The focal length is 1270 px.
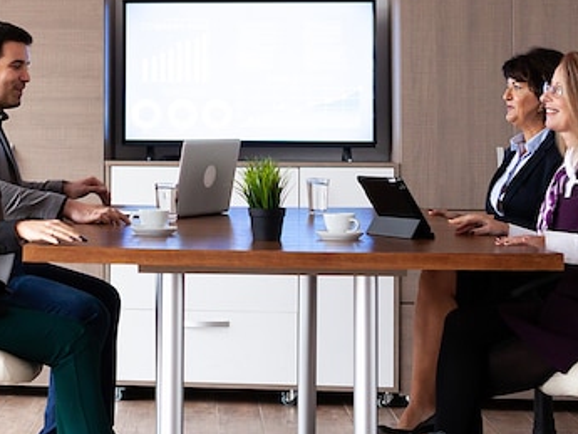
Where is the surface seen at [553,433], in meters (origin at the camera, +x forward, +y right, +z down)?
(3.87, 0.81, 0.66)

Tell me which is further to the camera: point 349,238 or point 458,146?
point 458,146

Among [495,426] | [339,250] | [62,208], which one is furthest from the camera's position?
[495,426]

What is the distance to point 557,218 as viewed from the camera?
3.22 metres

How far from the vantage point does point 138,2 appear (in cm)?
550

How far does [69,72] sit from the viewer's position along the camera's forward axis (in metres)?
5.28

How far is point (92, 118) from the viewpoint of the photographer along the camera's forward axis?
208 inches

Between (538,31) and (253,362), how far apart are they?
1.79 m

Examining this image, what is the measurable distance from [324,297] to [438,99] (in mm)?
935

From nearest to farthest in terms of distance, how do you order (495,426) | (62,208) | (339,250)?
(339,250)
(62,208)
(495,426)

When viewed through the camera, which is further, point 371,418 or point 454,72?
point 454,72

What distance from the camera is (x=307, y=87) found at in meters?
5.50

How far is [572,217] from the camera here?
3.13 metres

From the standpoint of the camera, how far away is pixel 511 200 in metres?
3.91

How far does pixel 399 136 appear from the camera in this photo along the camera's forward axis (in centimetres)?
521

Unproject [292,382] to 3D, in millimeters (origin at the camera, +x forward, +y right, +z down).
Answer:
(5185, 14, 681)

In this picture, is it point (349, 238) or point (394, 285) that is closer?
point (349, 238)

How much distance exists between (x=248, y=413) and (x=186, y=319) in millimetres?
468

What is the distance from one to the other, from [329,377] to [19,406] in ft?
4.16

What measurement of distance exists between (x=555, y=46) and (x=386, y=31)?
806 millimetres

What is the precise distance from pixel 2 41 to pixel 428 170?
6.42 ft

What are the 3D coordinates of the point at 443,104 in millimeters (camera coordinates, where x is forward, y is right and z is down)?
(5184, 628, -457)

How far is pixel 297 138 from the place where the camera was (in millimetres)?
5503
